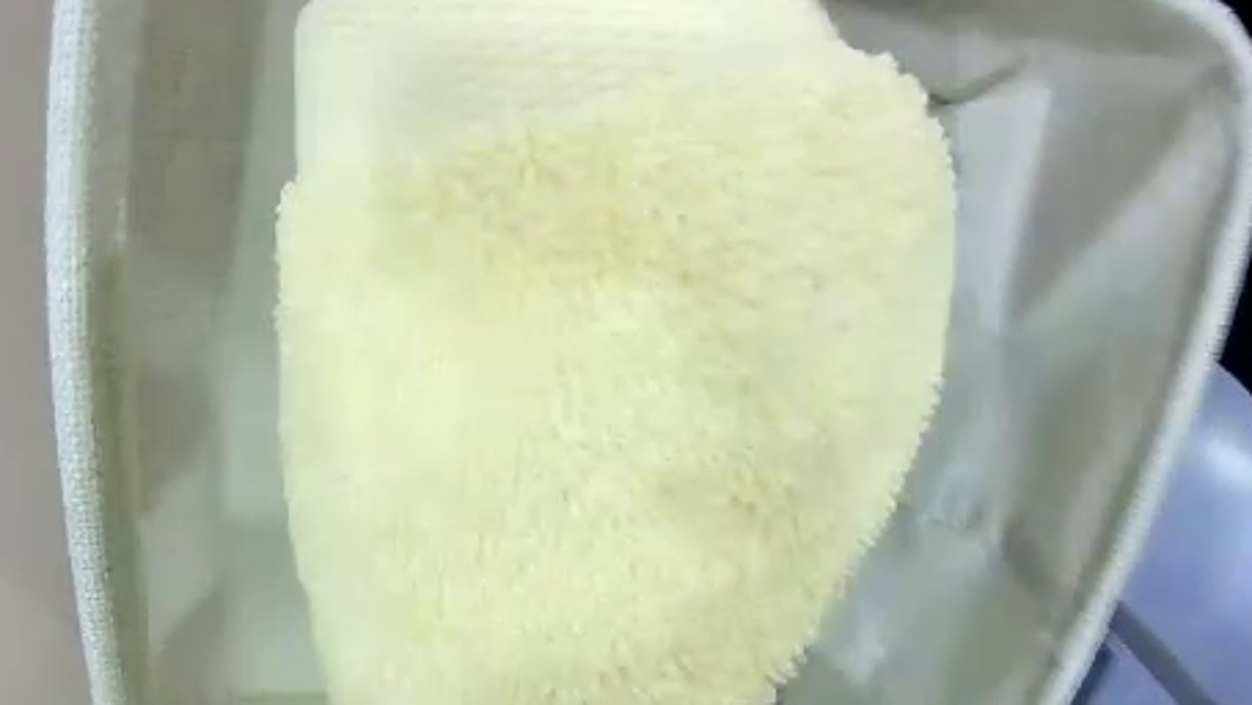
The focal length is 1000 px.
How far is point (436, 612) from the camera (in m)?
0.100
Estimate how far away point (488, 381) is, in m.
0.096
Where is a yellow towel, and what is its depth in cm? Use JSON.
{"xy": [614, 232], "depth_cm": 9.2}
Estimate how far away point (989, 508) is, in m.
0.256
